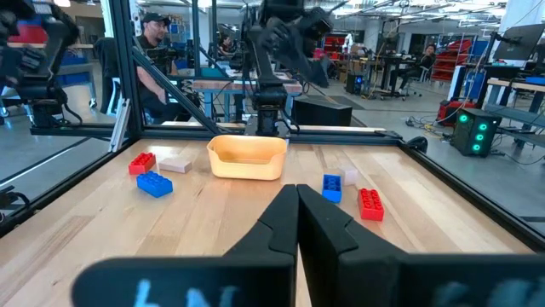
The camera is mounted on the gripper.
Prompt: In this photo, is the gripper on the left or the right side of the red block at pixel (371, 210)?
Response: left

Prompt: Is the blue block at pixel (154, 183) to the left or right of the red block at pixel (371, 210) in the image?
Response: left

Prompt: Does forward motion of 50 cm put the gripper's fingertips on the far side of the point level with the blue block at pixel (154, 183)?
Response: yep

